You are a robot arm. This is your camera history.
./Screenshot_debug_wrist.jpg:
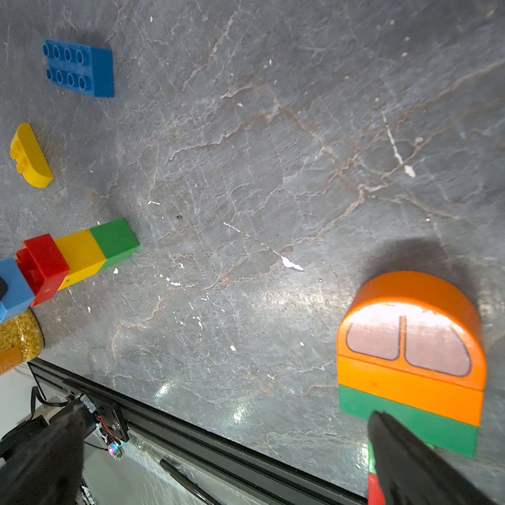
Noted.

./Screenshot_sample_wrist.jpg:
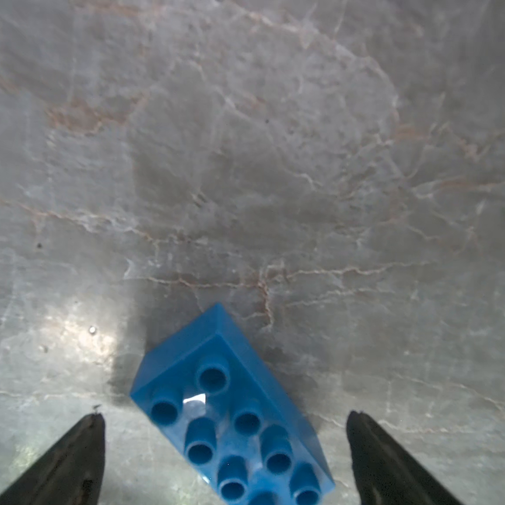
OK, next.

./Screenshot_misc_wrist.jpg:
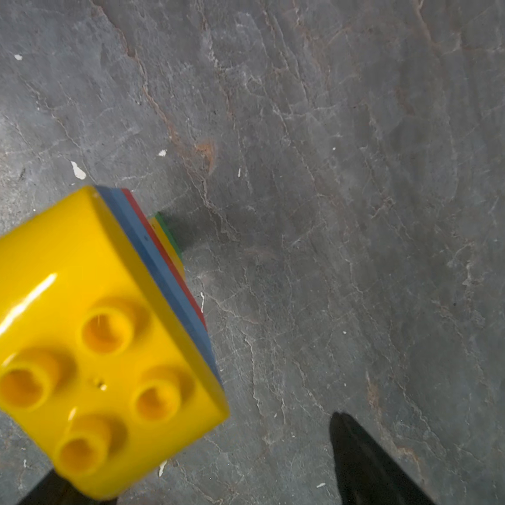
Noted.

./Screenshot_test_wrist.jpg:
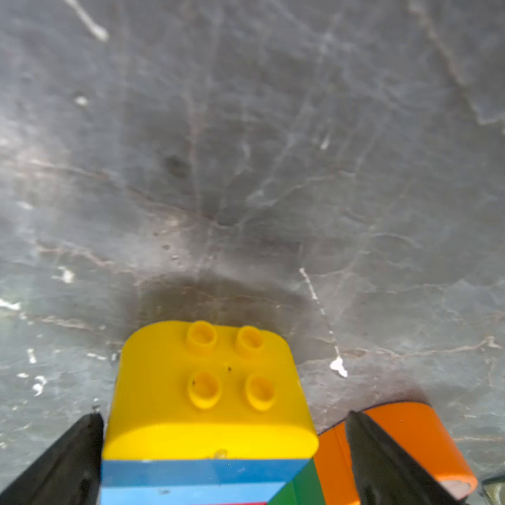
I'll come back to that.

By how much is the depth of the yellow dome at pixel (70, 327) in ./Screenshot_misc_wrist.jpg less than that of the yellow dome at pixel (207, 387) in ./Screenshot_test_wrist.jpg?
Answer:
2.4cm
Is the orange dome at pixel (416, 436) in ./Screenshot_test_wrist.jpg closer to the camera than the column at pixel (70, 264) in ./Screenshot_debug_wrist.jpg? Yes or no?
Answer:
yes
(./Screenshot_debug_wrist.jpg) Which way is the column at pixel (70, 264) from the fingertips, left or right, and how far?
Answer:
left by 12.7cm
